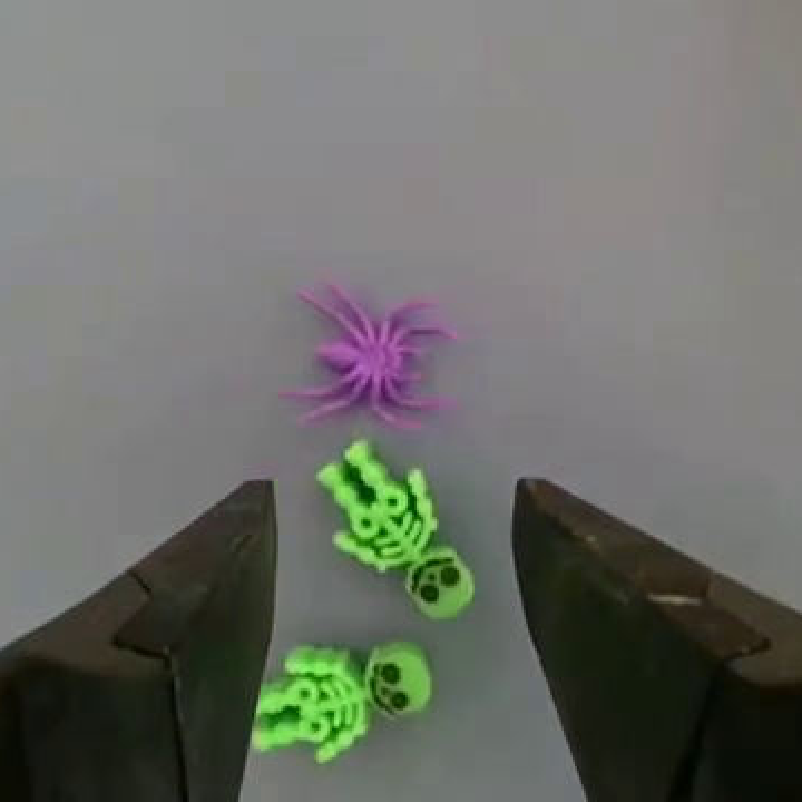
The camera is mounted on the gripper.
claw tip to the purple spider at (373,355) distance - 3.8 centimeters.
